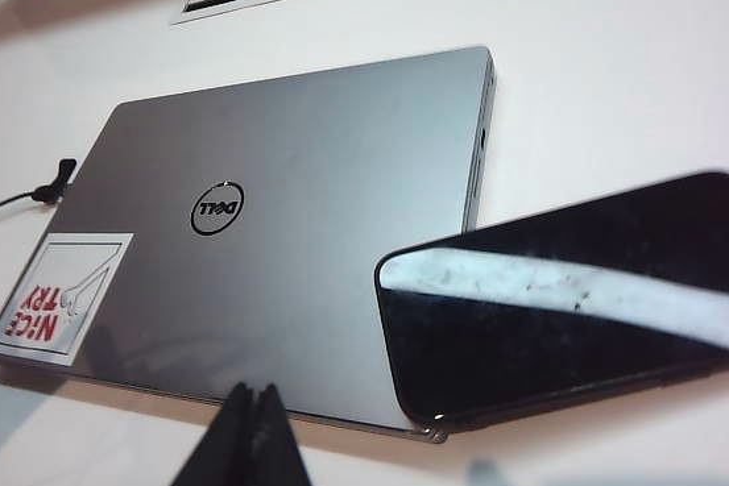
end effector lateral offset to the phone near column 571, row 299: 0.112 m right
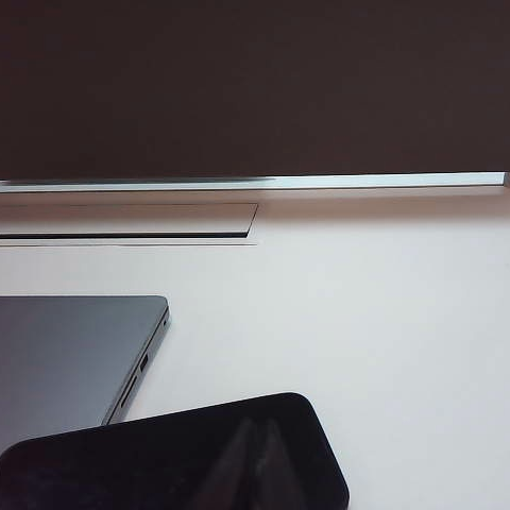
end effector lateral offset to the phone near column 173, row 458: 0.061 m left
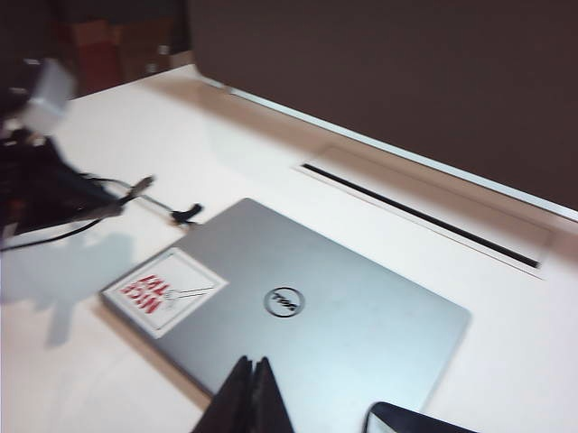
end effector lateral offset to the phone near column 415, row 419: 0.103 m right
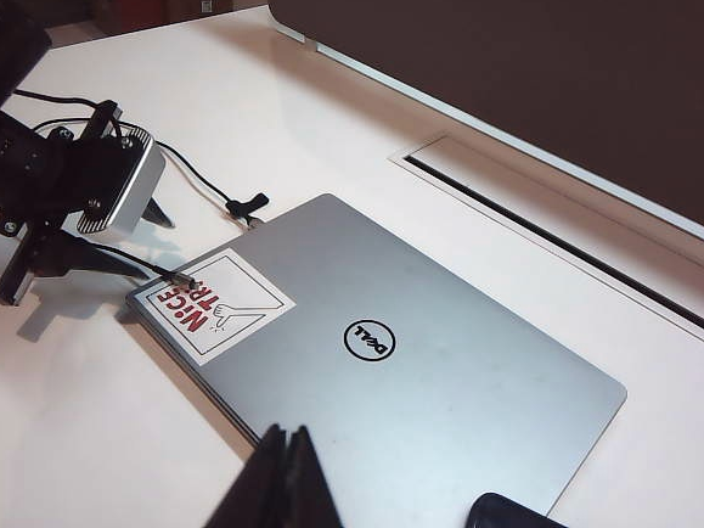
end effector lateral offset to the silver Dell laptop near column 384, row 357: 0.035 m right
